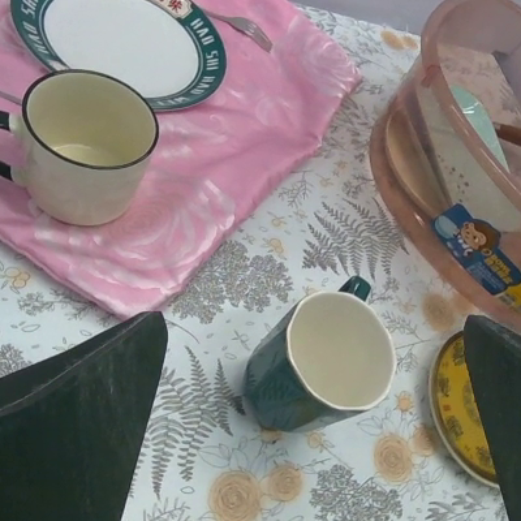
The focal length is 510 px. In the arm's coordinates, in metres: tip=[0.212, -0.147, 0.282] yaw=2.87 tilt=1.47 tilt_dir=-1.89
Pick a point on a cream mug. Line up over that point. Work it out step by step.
Cream mug: pixel (86, 129)
Where the gripper would land: (127, 479)
Offset right in the image ≈ -0.093 m
Offset up in the image ≈ 0.243 m
Image right, in the arm's axes = (cos(yaw), sin(yaw)) = (cos(2.87), sin(2.87)) = (-0.963, 0.268)
Image up, in the arm's axes = (-sin(yaw), cos(yaw)) = (-0.268, -0.963)
Move = offset right × image right + offset up × image up = -0.093 × (-0.963, 0.268) + 0.243 × (-0.268, -0.963) = (0.024, -0.259) m
Target = tip + move = (0.212, -0.147) + (0.024, -0.259) = (0.236, -0.406) m
Distance to move = √(0.024² + (-0.259)²) = 0.260 m
Lined up before the move (within 0.02 m)? 0.260 ≥ 0.02, so no
